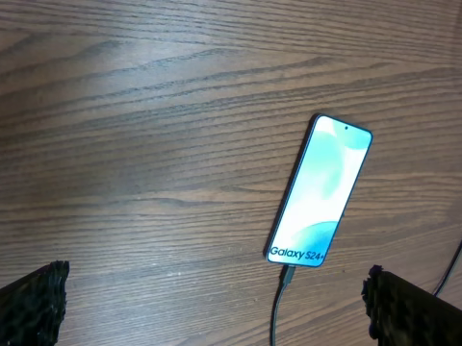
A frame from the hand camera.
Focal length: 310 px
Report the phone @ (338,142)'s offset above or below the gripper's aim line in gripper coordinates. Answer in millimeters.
Shift 36 millimeters down.

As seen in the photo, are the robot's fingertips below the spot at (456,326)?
No.

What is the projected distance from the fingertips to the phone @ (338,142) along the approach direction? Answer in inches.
Something like 8.7 inches.

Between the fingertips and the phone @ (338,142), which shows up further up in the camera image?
In the camera image, the phone @ (338,142) appears further up.

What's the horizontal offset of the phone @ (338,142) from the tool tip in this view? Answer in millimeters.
115 millimeters to the right, approximately.

